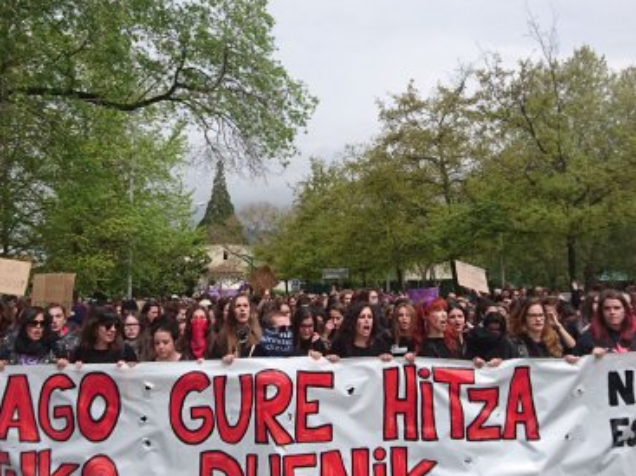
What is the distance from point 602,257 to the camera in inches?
1503

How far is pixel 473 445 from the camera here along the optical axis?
17.9 ft

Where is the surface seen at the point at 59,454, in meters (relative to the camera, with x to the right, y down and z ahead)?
(-1.70, 1.42, 5.09)

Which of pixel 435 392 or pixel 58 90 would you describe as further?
pixel 58 90

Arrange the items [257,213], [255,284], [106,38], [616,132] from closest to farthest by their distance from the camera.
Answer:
[106,38] < [255,284] < [616,132] < [257,213]

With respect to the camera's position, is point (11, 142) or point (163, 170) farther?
point (163, 170)

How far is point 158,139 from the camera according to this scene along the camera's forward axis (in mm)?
33468

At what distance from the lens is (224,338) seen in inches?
289

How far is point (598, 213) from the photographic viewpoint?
1905cm

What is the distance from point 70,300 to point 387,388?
1124 cm

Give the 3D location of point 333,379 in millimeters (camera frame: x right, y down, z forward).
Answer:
(107, 991, 5464)

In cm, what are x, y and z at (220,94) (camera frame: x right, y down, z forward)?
(-210, -311, 1674)

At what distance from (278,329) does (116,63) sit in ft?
32.4

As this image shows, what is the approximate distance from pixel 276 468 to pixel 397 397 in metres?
0.97

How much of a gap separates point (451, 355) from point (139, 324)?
358 centimetres

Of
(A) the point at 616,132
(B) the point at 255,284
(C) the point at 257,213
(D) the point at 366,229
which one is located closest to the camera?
(B) the point at 255,284

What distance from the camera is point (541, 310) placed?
266 inches

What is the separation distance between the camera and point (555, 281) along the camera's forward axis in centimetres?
4676

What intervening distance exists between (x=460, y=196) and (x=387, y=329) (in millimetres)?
17803

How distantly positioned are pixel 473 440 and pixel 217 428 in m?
1.77

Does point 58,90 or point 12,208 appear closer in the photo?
point 58,90

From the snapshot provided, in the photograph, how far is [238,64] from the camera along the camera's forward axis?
1660cm

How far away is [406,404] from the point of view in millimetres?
5480
